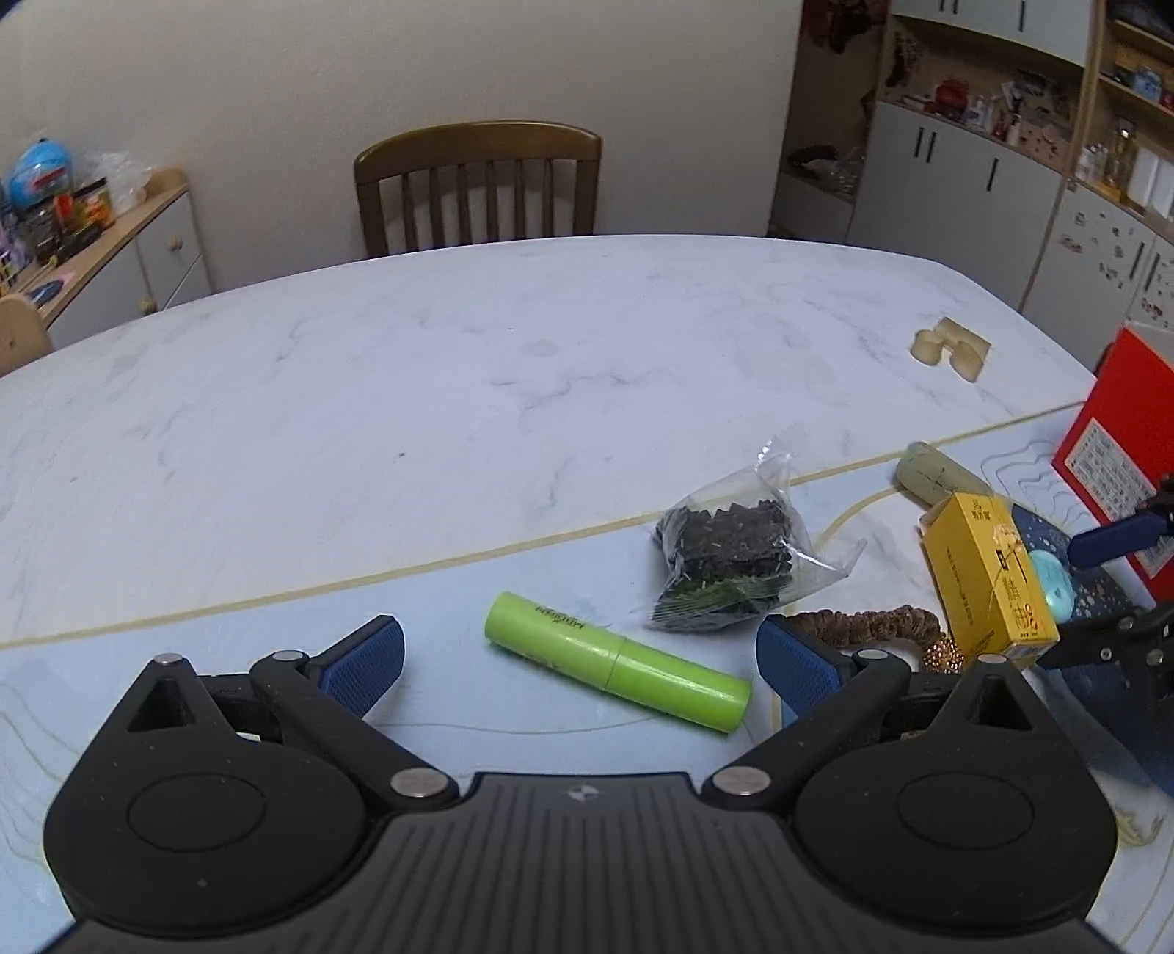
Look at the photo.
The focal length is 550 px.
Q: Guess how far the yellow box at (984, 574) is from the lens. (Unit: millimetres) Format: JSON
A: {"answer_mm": 158}
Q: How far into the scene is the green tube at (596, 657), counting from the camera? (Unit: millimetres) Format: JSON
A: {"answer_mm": 152}
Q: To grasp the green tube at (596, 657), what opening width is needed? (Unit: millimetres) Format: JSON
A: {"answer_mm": 17}
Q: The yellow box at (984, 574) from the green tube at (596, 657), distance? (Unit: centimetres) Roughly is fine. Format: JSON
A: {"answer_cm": 14}
